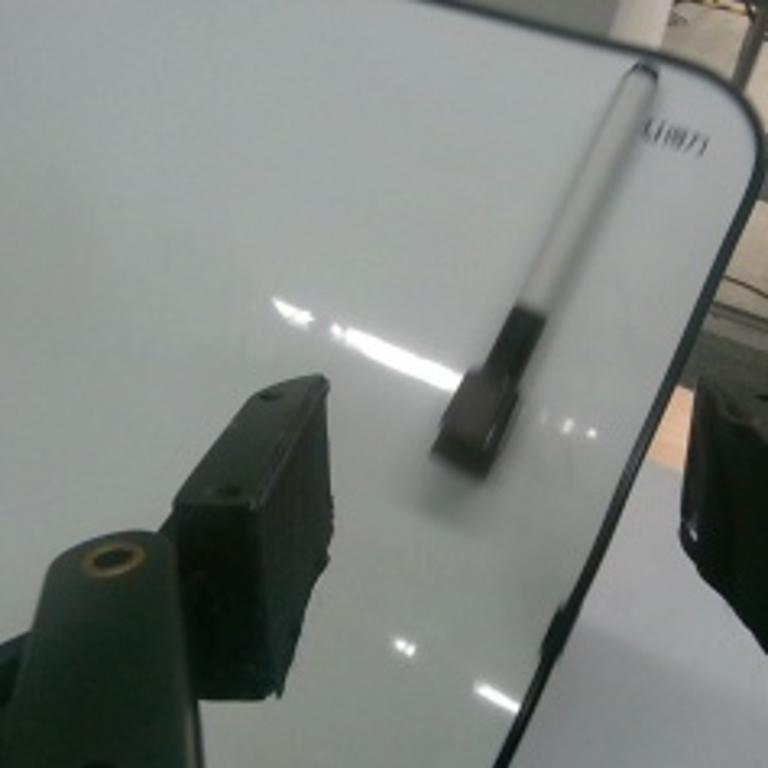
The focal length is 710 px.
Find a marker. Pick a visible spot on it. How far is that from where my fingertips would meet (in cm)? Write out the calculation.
Where the fingertips would meet: pixel (501, 429), depth: about 11.2 cm
Marker: pixel (477, 416), depth: about 18.3 cm
Ahead = object depth - fingertip depth = 18.3 - 11.2 = 7.1 cm
Right of the fingertips: about -0.1 cm
Down from the fingertips: about 0.1 cm
Distance = sqrt(ahead^2 + right^2 + down^2) = sqrt(7.1^2 + (-0.1)^2 + 0.1^2) = 7.1 cm
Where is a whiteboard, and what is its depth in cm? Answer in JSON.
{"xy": [131, 209], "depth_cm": 22.9}
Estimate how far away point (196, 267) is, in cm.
21.8
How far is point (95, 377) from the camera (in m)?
0.218
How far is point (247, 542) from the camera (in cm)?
7.0
